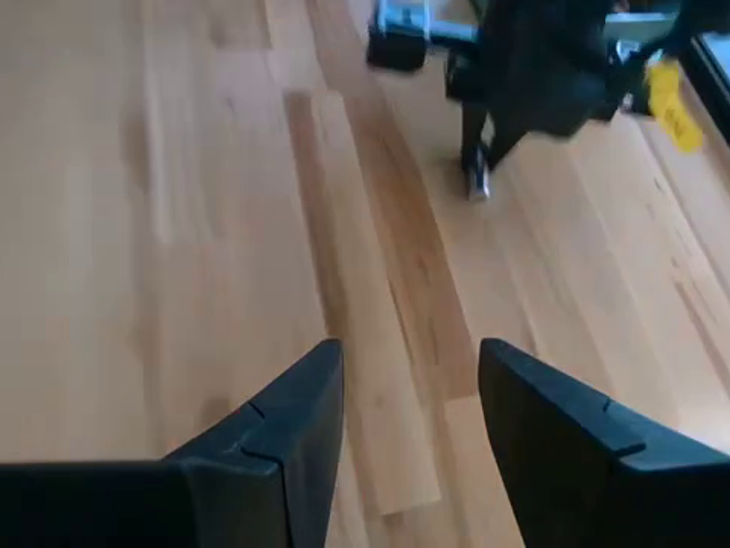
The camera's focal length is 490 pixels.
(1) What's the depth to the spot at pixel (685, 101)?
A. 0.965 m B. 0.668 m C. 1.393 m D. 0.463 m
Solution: D
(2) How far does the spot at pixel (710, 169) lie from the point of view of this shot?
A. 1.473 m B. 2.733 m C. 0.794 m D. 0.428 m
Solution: D
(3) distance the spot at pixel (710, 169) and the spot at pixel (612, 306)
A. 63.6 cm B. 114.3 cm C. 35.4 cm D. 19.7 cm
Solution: D
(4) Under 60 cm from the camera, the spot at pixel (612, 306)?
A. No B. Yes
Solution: B
